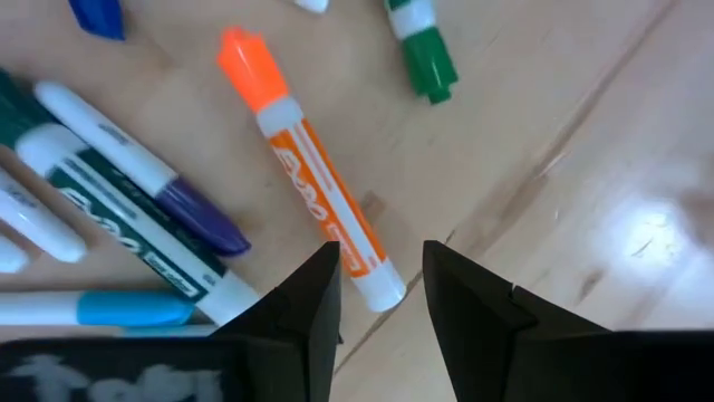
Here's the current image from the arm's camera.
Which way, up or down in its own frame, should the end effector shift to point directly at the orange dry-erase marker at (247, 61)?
up
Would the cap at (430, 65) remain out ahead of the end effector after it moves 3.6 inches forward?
no
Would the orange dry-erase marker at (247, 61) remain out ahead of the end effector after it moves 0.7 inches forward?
yes
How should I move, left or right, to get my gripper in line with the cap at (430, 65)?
right
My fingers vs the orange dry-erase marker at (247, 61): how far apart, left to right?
49 millimeters to the left
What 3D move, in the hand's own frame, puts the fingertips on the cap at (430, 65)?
19 millimeters to the right, then 55 millimeters up, then 55 millimeters forward
